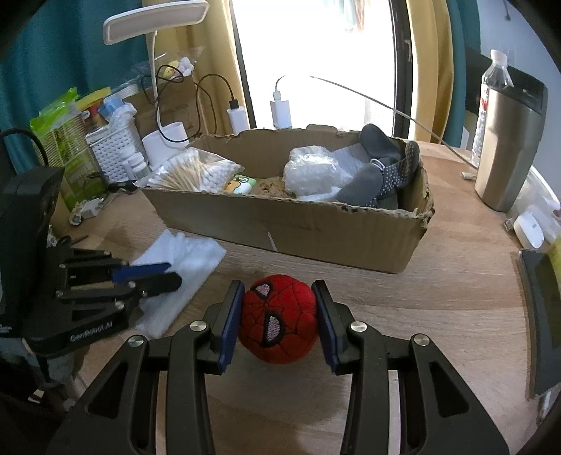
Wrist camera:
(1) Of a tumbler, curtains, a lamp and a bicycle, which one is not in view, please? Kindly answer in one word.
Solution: Bicycle
(2) Tell me how far into the scene point (110,222) sits, measured from the camera. [meters] Answer in JSON.
Solution: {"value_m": 0.280}
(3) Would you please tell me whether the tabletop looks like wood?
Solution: Yes, the tabletop has a wood-grain look.
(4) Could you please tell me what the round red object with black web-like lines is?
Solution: It is a ball with a Spider-Man design.
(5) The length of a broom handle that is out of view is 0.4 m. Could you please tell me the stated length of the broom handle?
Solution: The stated length of the broom handle is 0.4 m.
(6) Can you estimate how far the red Spider-Man plush ball located at (278,320) is from point (199,167) (meters)? Answer in JSON.
Solution: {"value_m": 0.170}
